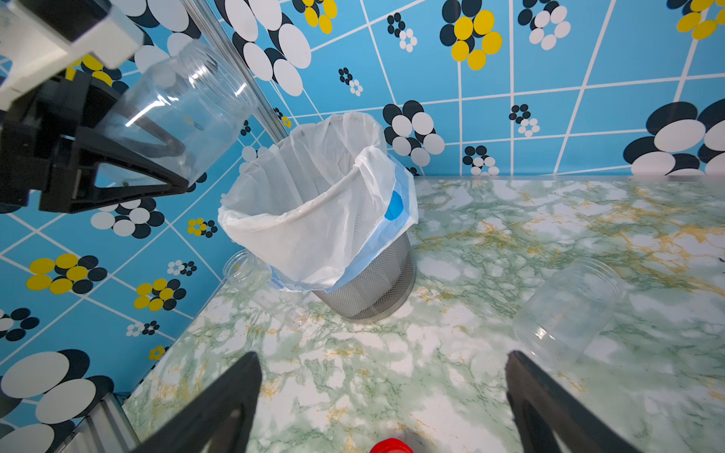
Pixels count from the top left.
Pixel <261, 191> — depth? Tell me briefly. Around 39.7 cm.
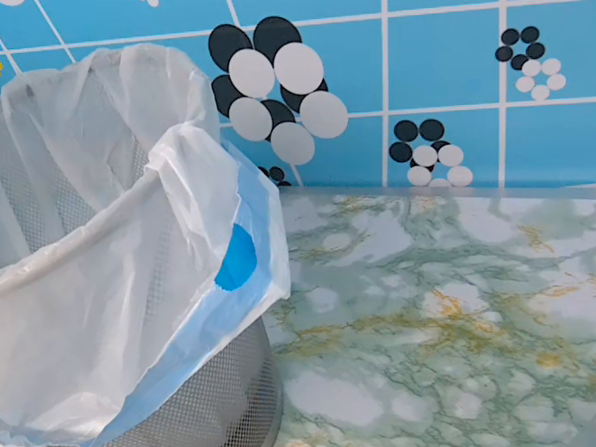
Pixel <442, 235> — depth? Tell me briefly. Around 60.0 cm.
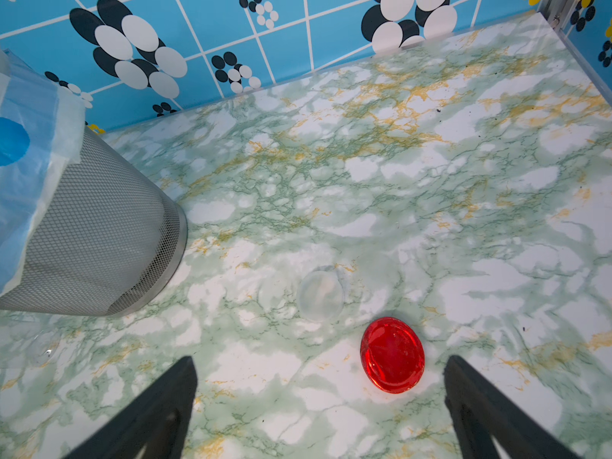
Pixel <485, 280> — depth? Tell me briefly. Around 27.0 cm.
